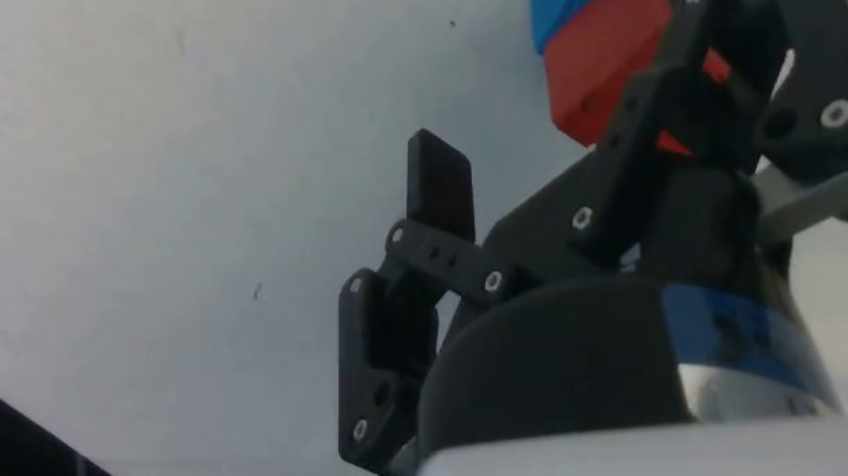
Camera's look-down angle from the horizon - 44 deg
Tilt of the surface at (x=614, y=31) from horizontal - 89 deg
